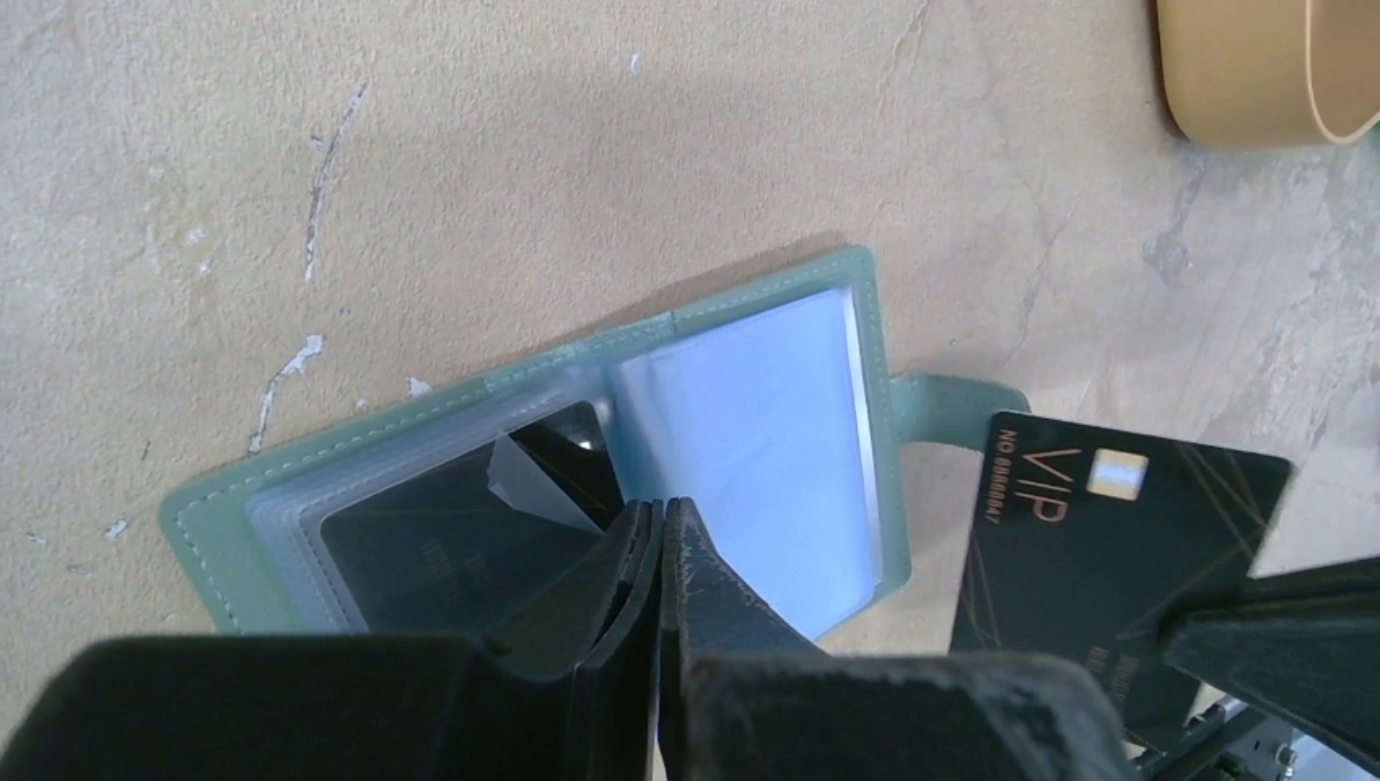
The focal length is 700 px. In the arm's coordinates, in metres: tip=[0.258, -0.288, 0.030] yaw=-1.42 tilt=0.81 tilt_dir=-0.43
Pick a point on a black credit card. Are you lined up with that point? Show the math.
Black credit card: pixel (1118, 516)
Where the gripper would land if lowered vertically: (624, 489)
Offset right in the image ≈ 0.084 m
Offset up in the image ≈ -0.001 m
Image right, in the arm's axes = (cos(yaw), sin(yaw)) = (cos(-1.42), sin(-1.42)) = (0.150, -0.989)
Image up, in the arm's axes = (-sin(yaw), cos(yaw)) = (0.989, 0.150)
Move = offset right × image right + offset up × image up = 0.084 × (0.150, -0.989) + (-0.001) × (0.989, 0.150) = (0.012, -0.083) m
Target = tip + move = (0.258, -0.288) + (0.012, -0.083) = (0.270, -0.371) m
Distance to move = √(0.012² + (-0.083)²) = 0.084 m
Lined up (within 0.02 m)? 0.084 ≥ 0.02, so no
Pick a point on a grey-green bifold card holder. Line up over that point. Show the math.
Grey-green bifold card holder: pixel (394, 524)
Where the gripper would land if lowered vertically: (624, 489)
Offset right in the image ≈ -0.052 m
Offset up in the image ≈ 0.006 m, after correcting for the viewing angle (in raw pixels, the point is below the landing spot)
Image right, in the arm's axes = (cos(yaw), sin(yaw)) = (cos(-1.42), sin(-1.42)) = (0.150, -0.989)
Image up, in the arm's axes = (-sin(yaw), cos(yaw)) = (0.989, 0.150)
Move = offset right × image right + offset up × image up = -0.052 × (0.150, -0.989) + 0.006 × (0.989, 0.150) = (-0.002, 0.052) m
Target = tip + move = (0.258, -0.288) + (-0.002, 0.052) = (0.256, -0.236) m
Distance to move = √((-0.002)² + 0.052²) = 0.052 m
Already lined up (within 0.02 m)? 0.052 ≥ 0.02, so no
